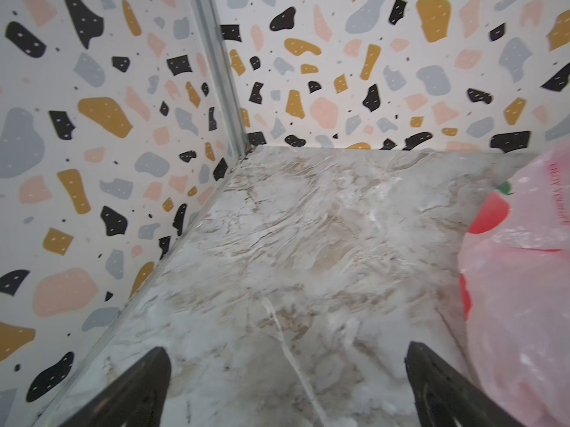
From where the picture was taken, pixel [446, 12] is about 35.1 cm away.
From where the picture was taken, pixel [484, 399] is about 6.2 cm away.
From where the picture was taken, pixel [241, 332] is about 24.5 cm away.
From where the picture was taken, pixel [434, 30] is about 36.6 cm away.
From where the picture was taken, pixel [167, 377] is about 9.4 cm away.
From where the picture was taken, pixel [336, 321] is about 23.7 cm away.
